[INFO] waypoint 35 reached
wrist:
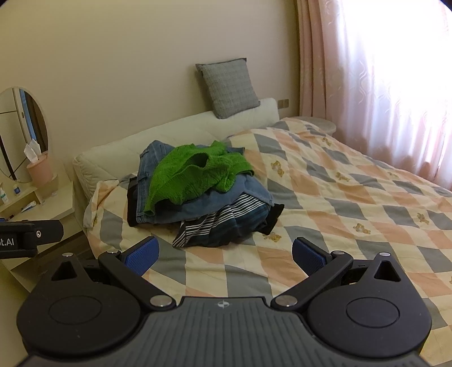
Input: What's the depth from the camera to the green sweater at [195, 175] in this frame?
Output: 58.5cm
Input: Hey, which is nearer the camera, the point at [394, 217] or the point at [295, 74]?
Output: the point at [394, 217]
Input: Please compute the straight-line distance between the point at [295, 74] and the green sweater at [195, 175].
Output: 183.4cm
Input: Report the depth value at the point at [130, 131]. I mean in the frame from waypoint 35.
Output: 111.7cm
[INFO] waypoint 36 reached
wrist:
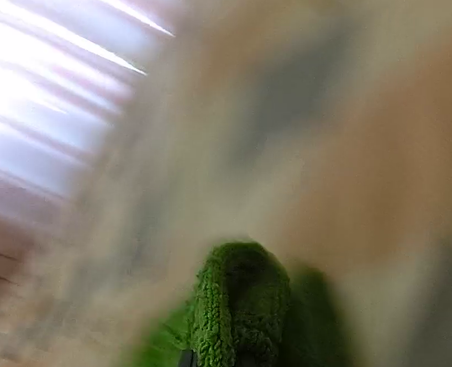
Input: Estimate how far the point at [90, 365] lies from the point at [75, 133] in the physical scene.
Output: 150.8cm
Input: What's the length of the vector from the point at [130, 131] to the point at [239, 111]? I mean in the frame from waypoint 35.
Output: 72.1cm
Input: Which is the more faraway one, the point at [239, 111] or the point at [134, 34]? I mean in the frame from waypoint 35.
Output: the point at [239, 111]
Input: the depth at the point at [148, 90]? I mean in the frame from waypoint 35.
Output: 108.9cm
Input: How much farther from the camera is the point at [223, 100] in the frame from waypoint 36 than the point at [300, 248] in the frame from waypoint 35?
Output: 30.7cm
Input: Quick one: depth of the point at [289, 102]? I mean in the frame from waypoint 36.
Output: 32.5cm
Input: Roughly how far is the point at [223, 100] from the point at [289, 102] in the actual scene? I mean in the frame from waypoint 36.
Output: 11.4cm
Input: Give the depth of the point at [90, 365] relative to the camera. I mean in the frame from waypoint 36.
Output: 50.4cm
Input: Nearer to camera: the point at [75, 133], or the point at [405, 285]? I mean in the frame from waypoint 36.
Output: the point at [405, 285]
